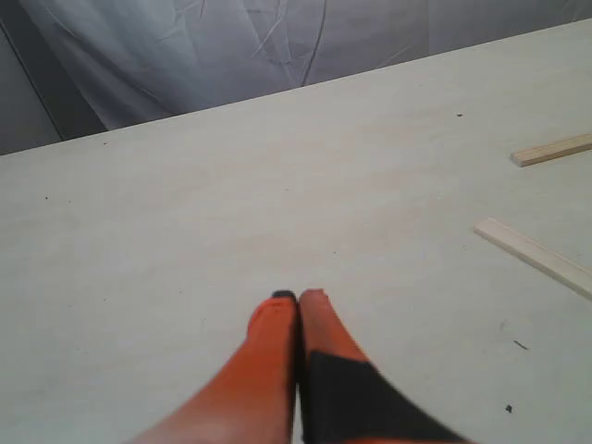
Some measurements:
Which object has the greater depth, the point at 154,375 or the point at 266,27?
point at 266,27
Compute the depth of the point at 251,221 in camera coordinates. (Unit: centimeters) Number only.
42.9
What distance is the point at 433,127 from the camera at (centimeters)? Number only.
51.2
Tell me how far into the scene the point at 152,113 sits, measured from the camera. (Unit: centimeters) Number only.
90.2
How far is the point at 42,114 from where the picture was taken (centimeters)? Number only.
101.8
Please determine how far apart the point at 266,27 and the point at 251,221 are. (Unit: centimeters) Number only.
44.3
